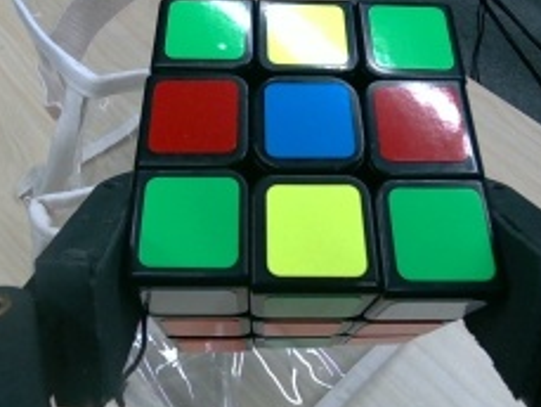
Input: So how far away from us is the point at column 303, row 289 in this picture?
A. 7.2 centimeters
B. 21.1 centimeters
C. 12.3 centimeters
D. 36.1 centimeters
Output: A
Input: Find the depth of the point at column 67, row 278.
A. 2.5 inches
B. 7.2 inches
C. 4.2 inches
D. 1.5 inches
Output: A
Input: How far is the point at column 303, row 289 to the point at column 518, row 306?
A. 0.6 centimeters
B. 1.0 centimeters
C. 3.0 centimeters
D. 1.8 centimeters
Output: C
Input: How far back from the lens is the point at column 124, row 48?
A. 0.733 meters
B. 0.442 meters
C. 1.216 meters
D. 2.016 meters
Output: B
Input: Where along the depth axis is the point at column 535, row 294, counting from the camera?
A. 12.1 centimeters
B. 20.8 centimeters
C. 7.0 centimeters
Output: C
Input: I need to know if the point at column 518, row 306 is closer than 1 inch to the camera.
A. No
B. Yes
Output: A
